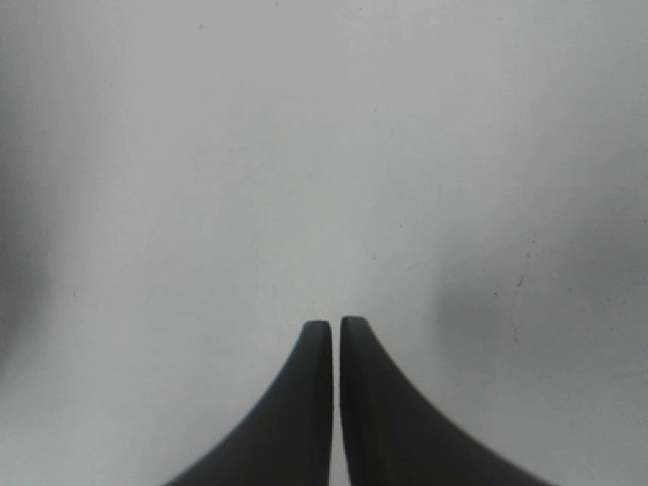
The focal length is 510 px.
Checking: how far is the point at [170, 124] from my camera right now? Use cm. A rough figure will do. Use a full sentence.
The point at [170, 124] lies at roughly 24 cm from the camera.

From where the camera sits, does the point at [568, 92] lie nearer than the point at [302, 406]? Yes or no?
no

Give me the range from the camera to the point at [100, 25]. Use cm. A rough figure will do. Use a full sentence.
The point at [100, 25] appears at a camera distance of 25 cm.

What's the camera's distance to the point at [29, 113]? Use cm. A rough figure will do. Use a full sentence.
The point at [29, 113] is at a depth of 25 cm.

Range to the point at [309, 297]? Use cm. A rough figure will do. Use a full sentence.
The point at [309, 297] appears at a camera distance of 22 cm.

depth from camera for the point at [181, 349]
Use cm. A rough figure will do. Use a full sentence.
The distance between the lens and the point at [181, 349] is 23 cm.

